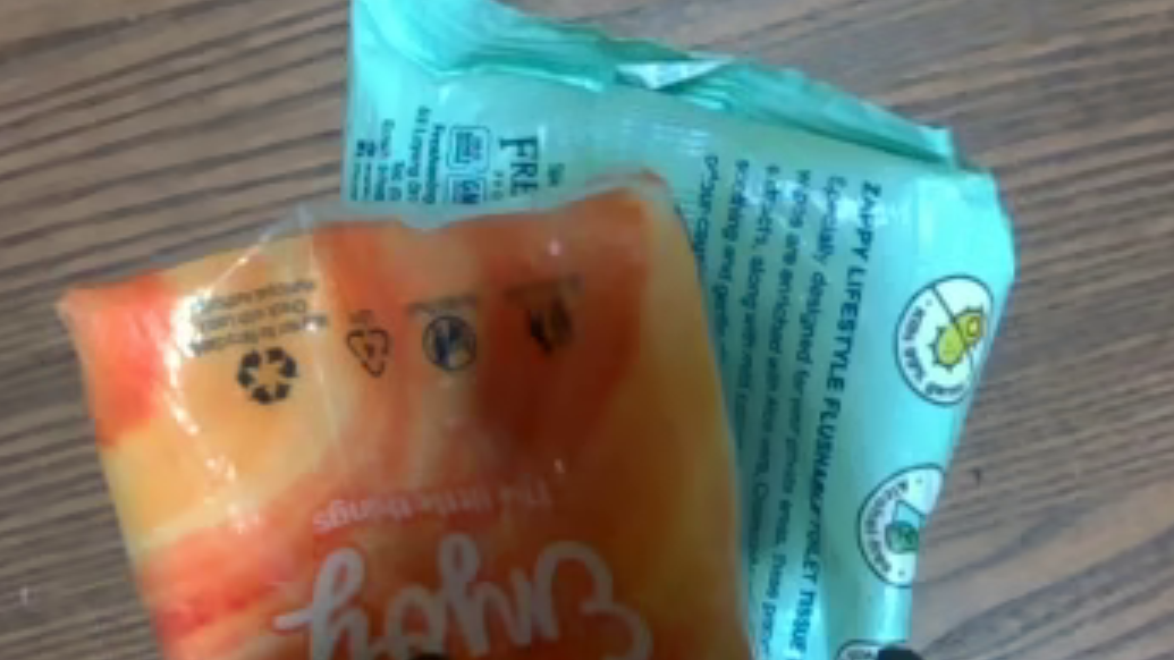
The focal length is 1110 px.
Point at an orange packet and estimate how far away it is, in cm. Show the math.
Location: (410, 406)
Opposite edges: (158, 631), (734, 553)
Apparent size = √((734 - 158)² + (631 - 553)²) = 581 px
Physical size ≈ 5.0 cm
Depth = focal length · physical size / apparent size = 1110 · 5.0 / 581 = 9.6 cm
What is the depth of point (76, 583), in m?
0.228
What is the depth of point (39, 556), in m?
0.228
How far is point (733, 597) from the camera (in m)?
0.094
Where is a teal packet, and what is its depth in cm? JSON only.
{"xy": [508, 103], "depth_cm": 11.1}
